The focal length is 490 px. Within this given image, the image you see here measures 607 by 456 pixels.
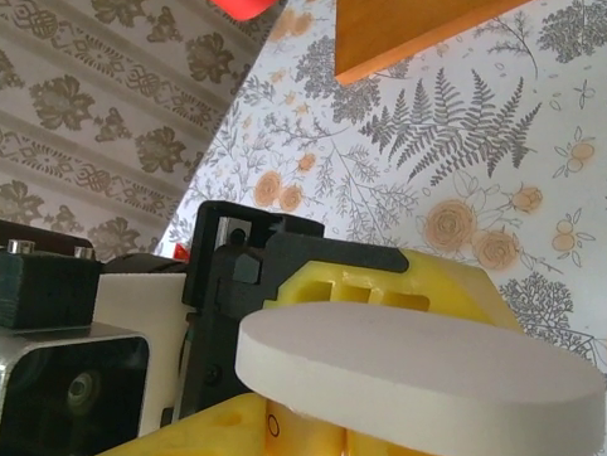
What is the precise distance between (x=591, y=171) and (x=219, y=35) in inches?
20.04

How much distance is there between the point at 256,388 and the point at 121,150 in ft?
2.056

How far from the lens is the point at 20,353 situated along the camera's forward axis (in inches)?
3.56

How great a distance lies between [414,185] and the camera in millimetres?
396

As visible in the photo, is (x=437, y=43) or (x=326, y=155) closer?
(x=437, y=43)

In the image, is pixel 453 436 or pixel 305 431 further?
pixel 305 431

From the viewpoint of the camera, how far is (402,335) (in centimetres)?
7.8

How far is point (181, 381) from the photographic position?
154 millimetres

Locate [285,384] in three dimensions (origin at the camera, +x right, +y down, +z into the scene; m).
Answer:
(-0.003, 0.022, 0.069)

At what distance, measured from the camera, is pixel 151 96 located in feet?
2.095

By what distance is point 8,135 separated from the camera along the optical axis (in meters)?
0.558

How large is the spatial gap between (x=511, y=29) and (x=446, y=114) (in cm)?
7.9

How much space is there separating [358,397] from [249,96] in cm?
56.9

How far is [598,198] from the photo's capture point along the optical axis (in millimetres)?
301

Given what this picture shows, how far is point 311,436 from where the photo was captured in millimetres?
84

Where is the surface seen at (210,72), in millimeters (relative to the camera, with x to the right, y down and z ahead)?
(-127, -213, 672)

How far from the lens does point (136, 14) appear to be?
23.18 inches

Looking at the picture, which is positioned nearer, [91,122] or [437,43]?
[437,43]

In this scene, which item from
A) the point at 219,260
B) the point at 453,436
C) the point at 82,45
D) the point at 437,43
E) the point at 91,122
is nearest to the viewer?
the point at 453,436

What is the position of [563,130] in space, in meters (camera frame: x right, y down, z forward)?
(0.174, -0.065, 0.328)

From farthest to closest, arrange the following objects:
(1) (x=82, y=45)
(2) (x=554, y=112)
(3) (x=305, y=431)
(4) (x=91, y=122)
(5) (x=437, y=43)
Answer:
1. (4) (x=91, y=122)
2. (1) (x=82, y=45)
3. (5) (x=437, y=43)
4. (2) (x=554, y=112)
5. (3) (x=305, y=431)

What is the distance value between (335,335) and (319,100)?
45.5 cm

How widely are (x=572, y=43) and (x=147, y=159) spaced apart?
51.7cm
